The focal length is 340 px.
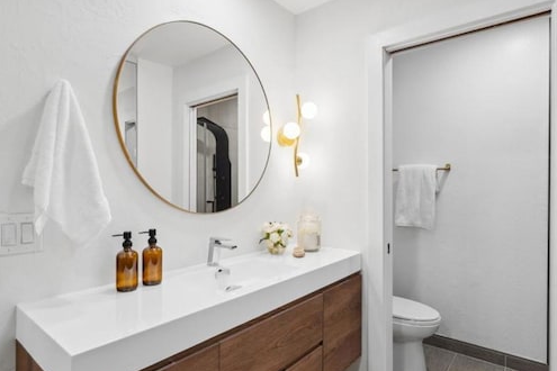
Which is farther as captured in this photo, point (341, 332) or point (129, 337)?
point (341, 332)

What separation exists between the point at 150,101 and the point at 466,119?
7.19 feet

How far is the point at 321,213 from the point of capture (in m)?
2.16

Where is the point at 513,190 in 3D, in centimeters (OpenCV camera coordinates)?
(160, 4, 232)

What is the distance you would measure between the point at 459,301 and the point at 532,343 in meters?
0.47

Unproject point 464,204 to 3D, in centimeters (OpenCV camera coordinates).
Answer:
(137, 14, 251)

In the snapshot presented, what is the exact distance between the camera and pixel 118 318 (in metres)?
1.00

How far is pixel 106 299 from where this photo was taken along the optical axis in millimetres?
1184

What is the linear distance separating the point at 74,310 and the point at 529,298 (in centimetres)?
262

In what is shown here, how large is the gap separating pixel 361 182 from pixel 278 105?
0.71 metres

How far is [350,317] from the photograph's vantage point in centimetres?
183

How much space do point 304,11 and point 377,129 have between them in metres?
0.99

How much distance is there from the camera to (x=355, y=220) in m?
2.00

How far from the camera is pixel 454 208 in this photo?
2560 millimetres

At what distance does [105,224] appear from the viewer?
1168 mm

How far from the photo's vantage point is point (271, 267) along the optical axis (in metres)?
1.77

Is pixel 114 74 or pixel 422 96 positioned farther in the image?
pixel 422 96

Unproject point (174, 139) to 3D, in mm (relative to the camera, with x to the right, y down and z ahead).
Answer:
(-482, -211, 1585)

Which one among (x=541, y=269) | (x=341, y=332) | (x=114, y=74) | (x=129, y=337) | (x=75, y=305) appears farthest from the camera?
(x=541, y=269)

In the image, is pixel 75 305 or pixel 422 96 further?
pixel 422 96

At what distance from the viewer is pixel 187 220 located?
161cm

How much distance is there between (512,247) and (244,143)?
1.95 m

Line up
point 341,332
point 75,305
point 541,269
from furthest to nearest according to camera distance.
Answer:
point 541,269
point 341,332
point 75,305
